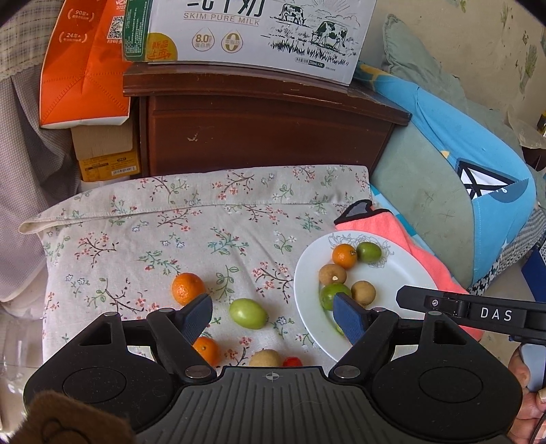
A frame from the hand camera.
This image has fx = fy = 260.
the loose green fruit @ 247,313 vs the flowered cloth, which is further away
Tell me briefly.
Probably the flowered cloth.
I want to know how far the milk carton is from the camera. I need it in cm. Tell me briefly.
27.3 centimetres or so.
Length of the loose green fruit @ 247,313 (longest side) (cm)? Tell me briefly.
close to 3.8 centimetres
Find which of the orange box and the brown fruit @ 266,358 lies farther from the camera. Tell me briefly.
That's the orange box.
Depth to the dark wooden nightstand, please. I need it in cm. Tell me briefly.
The dark wooden nightstand sits about 34.7 centimetres away.
